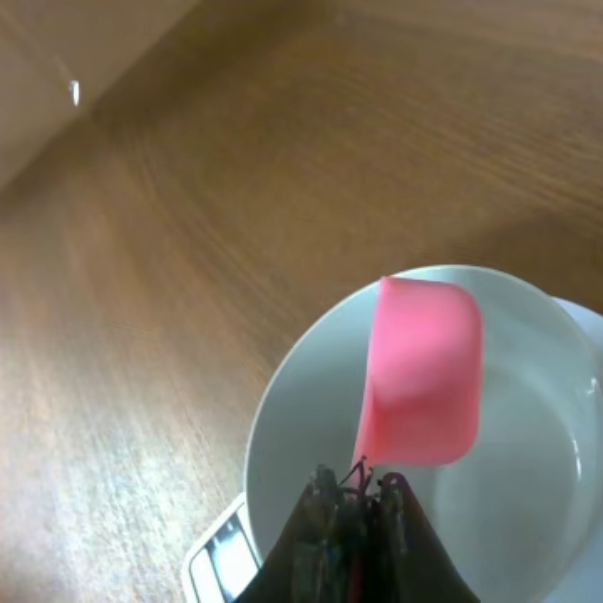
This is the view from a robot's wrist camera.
How wide should I open the fingers to get around the pink scoop at x=424, y=360? about 2.3cm
Camera-to-bowl at x=510, y=501 range? about 18.1cm
The length of the pink scoop at x=424, y=360 is what? about 3.8cm
